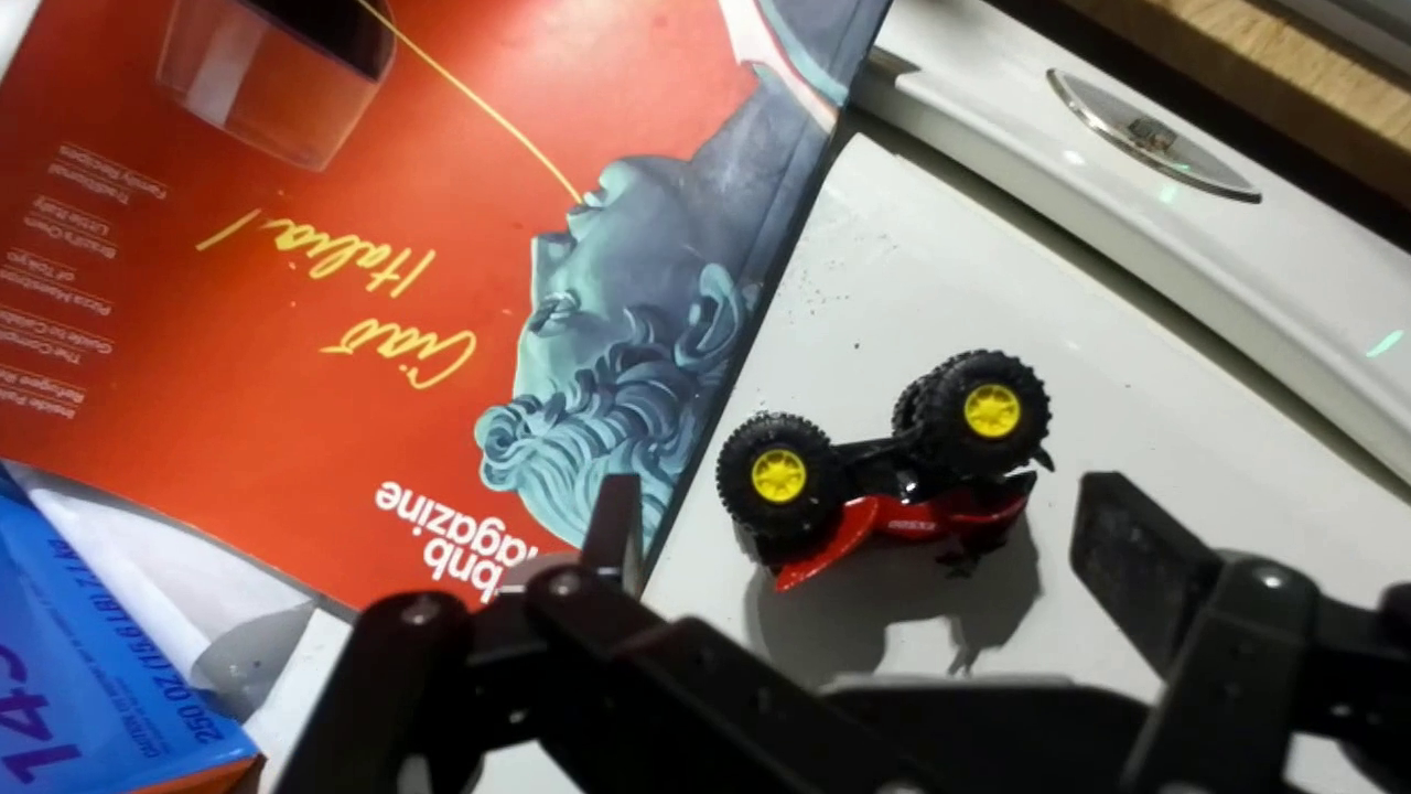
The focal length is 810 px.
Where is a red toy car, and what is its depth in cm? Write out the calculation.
Location: (928, 486)
Opposite edges: (740, 531), (1041, 441)
Size in pixels = √((1041 − 740)² + (531 − 441)²) = 314 px
True size ≈ 7.4 cm
Distance = focal length × true size / size in pixels = 810 × 7.4 / 314 = 19.1 cm
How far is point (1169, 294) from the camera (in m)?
0.276
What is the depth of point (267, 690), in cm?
24.8
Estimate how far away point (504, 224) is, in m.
0.268
